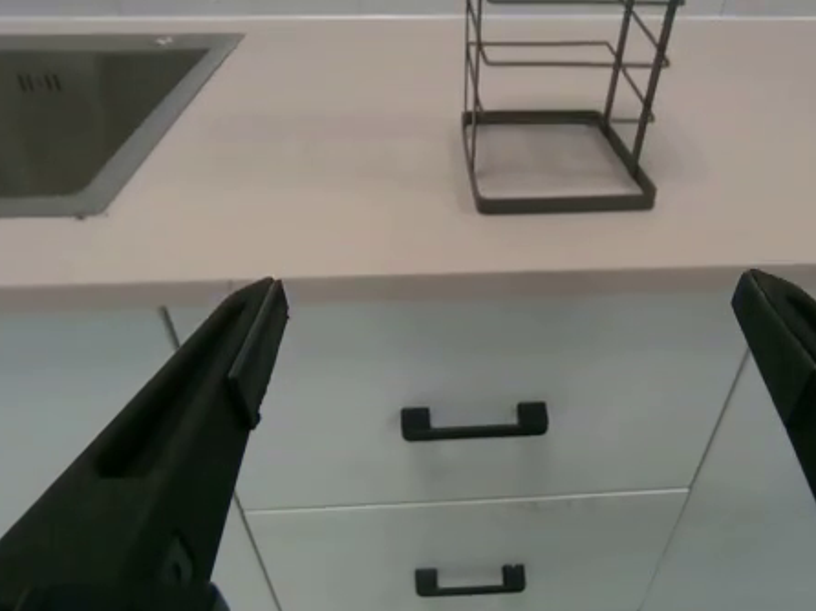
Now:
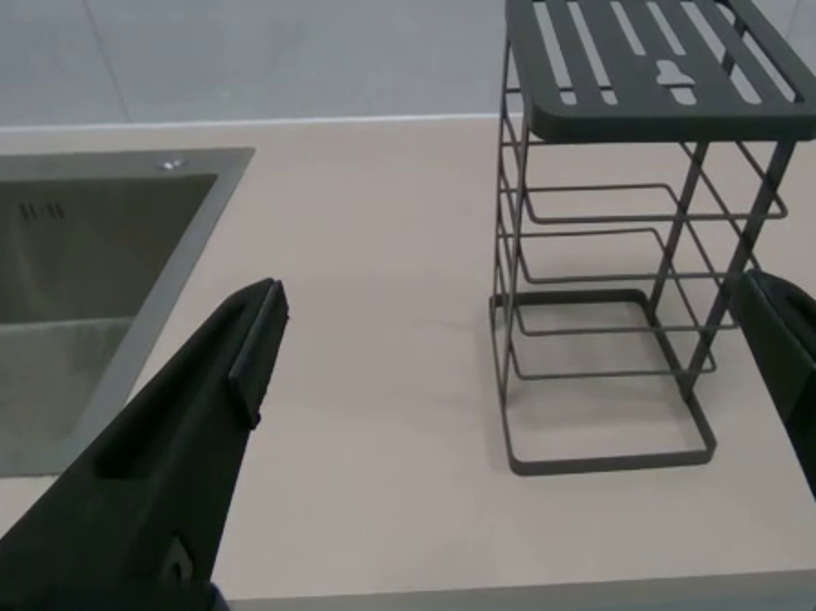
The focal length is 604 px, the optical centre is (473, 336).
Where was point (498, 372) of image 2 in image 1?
[467, 154]
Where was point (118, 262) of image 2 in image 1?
[110, 136]
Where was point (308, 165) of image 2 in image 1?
[293, 45]
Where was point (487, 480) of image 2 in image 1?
[456, 217]
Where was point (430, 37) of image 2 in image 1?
out of view
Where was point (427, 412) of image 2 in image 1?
[403, 182]
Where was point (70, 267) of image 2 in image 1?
[63, 142]
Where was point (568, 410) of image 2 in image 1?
[528, 179]
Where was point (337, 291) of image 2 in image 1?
[321, 116]
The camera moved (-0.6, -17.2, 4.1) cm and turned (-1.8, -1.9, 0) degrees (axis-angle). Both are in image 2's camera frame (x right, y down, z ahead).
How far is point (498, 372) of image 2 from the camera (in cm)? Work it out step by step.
Match in image 1: (467, 154)
Lens distortion: small
Corrected for the turn = (467, 154) rotated by (1.8, 1.9, 0) degrees = (487, 133)
Disparity in y = 133 - 372 = -239 px
Pixels from centre = 133 - 336 = -203 px
Depth = (focal length * move down - pixels from centre * move ahead) / disparity = (604 * (-17.2) - (-203) * 4.1) / (-239) = (-10388.8 - (-832.3)) / (-239) = -9556.5 / (-239) = 40.0 cm
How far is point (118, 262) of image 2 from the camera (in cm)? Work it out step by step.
Match in image 1: (110, 136)
Lens distortion: small
Corrected for the turn = (110, 136) rotated by (1.8, 1.9, 0) degrees = (133, 119)
Disparity in y = 119 - 262 = -143 px
Pixels from centre = 119 - 336 = -217 px
Depth = (focal length * move down - pixels from centre * move ahead) / disparity = (604 * (-17.2) - (-217) * 4.1) / (-143) = (-10388.8 - (-889.7)) / (-143) = -9499.1 / (-143) = 66.4 cm
